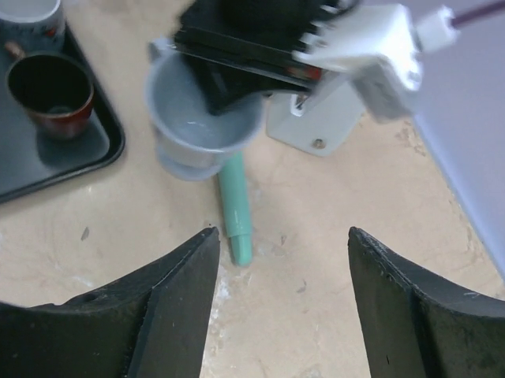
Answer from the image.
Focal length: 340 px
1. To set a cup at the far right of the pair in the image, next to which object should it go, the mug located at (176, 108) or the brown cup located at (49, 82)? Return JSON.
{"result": "the mug"}
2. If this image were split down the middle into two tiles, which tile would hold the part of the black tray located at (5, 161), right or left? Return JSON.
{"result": "left"}
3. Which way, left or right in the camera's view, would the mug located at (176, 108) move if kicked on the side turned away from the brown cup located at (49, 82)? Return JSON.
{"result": "left"}
